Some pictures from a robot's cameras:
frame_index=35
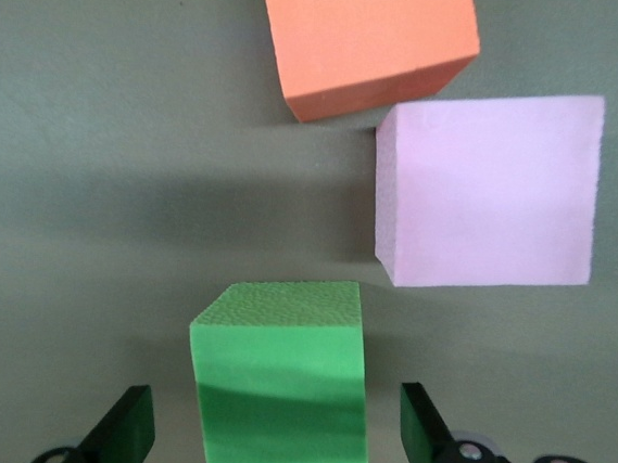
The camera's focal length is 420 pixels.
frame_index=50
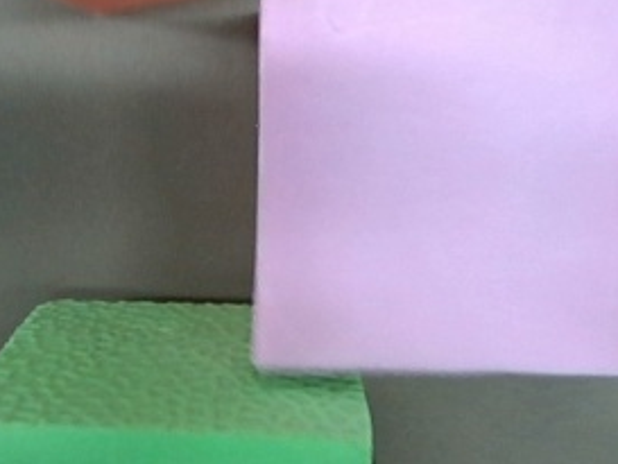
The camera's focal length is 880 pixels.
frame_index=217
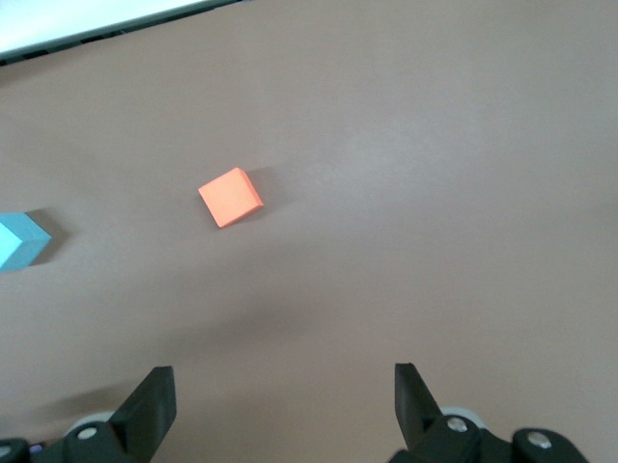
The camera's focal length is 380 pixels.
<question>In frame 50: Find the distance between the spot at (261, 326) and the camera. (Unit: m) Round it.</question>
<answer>0.13</answer>
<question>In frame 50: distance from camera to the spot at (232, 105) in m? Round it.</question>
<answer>0.19</answer>
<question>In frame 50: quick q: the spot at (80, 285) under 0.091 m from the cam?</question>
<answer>no</answer>
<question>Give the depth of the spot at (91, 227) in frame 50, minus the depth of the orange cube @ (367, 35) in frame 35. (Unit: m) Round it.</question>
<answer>0.06</answer>
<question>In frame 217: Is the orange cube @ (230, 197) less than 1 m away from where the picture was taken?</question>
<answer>yes</answer>
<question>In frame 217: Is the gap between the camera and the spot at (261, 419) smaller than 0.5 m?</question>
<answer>no</answer>
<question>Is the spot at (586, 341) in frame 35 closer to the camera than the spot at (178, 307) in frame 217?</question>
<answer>yes</answer>
